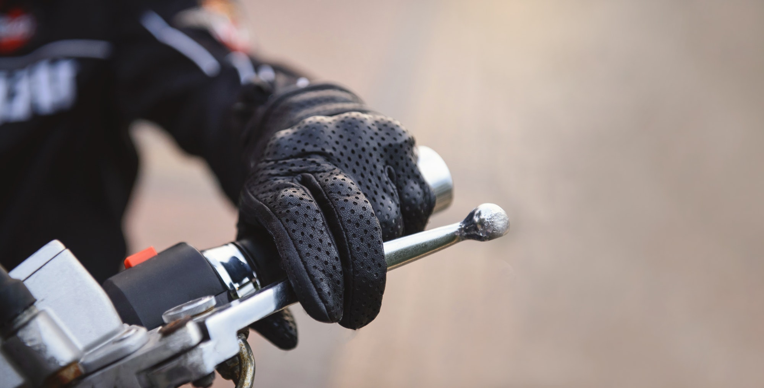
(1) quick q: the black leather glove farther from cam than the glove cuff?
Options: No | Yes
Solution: No
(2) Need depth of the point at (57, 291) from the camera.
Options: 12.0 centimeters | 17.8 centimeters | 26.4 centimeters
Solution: 26.4 centimeters
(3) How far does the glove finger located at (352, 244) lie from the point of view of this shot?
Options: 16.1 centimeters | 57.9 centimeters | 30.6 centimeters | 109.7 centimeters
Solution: 30.6 centimeters
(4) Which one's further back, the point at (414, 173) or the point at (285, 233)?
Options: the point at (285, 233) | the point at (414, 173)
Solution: the point at (414, 173)
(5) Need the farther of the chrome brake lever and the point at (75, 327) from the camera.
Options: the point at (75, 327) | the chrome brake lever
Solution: the chrome brake lever
